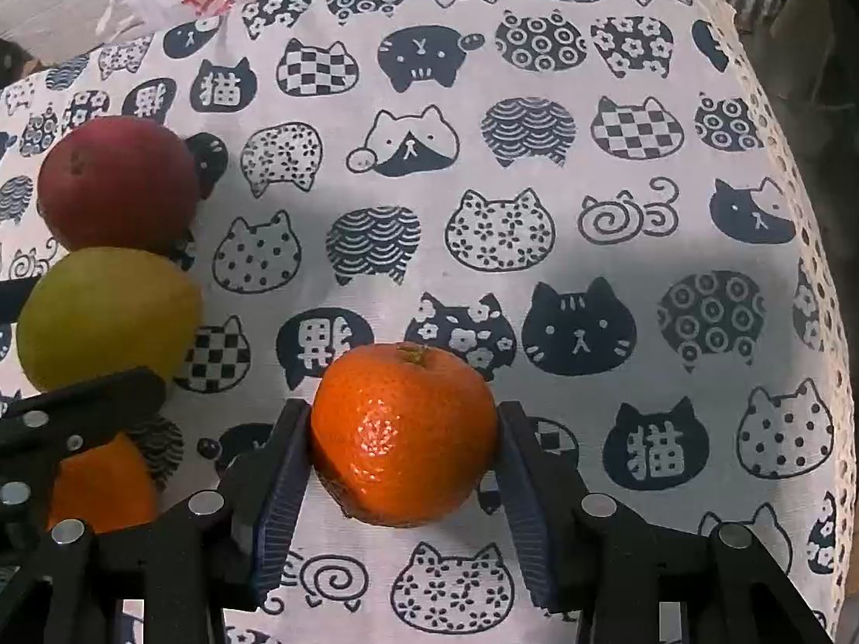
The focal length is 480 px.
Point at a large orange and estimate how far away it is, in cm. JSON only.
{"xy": [402, 421], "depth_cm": 9.7}
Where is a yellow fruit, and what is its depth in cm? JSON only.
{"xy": [104, 309], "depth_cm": 14.2}
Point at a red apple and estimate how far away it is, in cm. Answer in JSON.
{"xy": [118, 184], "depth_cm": 16.0}
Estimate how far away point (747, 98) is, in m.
0.158
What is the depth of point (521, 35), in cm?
19.2
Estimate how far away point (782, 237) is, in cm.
13.7
